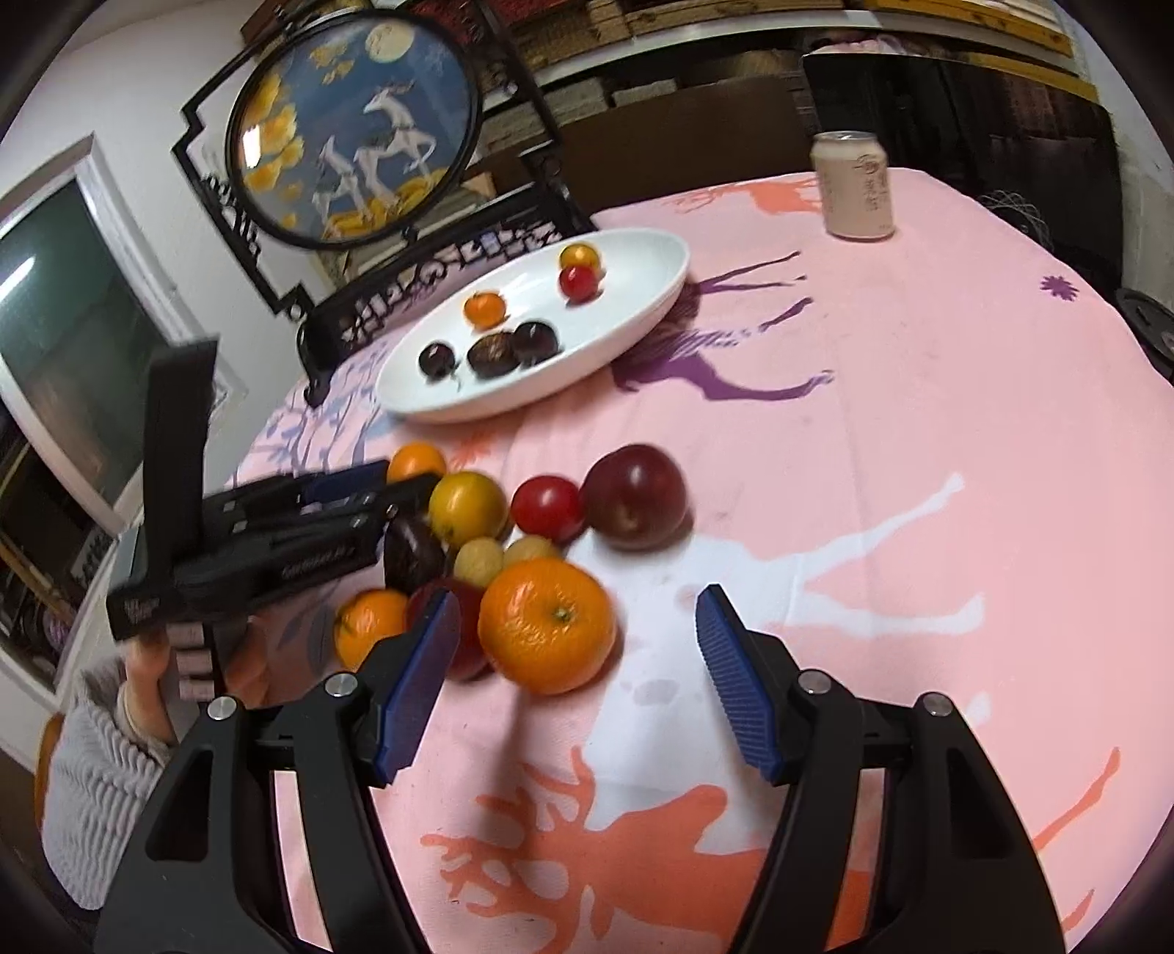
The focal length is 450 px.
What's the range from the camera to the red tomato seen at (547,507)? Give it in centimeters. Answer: I'd say 18cm.
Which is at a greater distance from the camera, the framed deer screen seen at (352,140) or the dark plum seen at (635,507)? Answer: The framed deer screen is farther.
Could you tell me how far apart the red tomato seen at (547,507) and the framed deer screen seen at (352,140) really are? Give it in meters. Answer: Around 0.48m, point to point.
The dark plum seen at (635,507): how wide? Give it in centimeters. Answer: Looks like 4cm.
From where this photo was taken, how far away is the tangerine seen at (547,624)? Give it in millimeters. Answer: 132mm, roughly.
